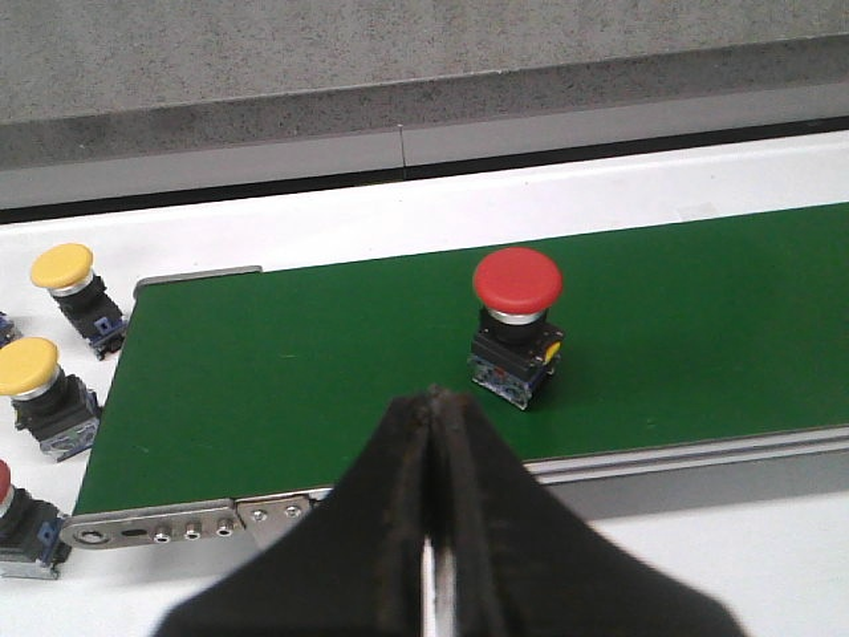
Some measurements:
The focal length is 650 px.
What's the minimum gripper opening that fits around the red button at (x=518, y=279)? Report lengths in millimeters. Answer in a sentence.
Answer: A grasp on the red button at (x=518, y=279) requires a jaw opening of about 38 mm.
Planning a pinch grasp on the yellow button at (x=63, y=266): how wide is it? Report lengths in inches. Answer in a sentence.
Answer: The span of the yellow button at (x=63, y=266) from edge to edge is 1.4 in.
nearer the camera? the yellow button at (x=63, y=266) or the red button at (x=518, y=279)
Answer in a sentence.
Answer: Between the yellow button at (x=63, y=266) and the red button at (x=518, y=279), the one closer to the camera is the red button.
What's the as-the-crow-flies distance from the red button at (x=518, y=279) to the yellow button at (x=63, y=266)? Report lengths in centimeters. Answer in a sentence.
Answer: As the crow flies, the red button at (x=518, y=279) to the yellow button at (x=63, y=266) is 29.7 cm.
